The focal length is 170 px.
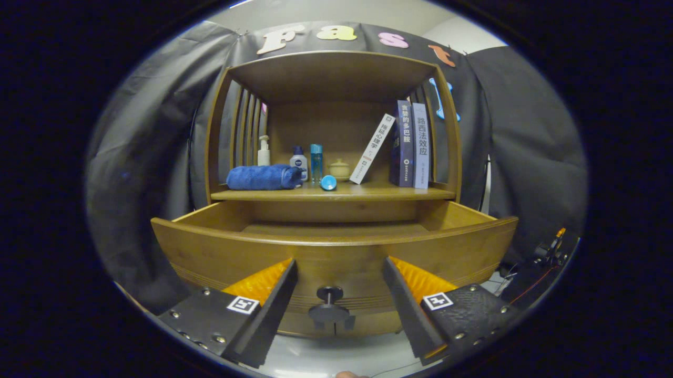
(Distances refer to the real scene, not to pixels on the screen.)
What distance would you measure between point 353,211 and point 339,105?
486 mm

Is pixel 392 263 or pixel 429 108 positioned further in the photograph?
pixel 429 108

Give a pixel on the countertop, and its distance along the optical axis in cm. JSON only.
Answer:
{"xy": [336, 194], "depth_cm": 31.7}

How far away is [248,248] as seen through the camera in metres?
0.143

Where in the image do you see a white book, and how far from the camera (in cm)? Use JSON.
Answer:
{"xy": [372, 149], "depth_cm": 46.7}

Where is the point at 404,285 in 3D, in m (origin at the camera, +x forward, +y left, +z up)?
(0.090, -0.040, -0.066)

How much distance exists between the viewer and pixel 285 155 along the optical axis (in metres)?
0.633

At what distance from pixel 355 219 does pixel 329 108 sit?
49.9 cm

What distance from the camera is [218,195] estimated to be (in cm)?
30.5

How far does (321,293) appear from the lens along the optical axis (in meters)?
0.138

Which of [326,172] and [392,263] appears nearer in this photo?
[392,263]

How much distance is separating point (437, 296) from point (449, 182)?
0.352 metres

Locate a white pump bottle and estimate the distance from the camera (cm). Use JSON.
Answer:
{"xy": [263, 151], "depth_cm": 53.2}

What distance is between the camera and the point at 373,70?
0.350m

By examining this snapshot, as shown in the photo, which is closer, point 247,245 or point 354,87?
point 247,245

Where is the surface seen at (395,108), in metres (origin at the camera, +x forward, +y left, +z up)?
(0.428, -0.160, 0.295)

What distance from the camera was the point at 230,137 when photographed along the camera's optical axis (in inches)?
24.34

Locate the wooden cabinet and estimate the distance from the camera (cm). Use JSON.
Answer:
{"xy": [336, 68], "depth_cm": 34.9}

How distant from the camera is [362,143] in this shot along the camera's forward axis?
0.633 metres

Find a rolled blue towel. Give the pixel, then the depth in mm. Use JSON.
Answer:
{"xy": [265, 177], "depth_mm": 358}

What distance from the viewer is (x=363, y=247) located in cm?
14.5

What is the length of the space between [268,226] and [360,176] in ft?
1.015

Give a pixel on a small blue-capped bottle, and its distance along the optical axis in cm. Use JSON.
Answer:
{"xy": [298, 161], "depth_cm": 57.1}
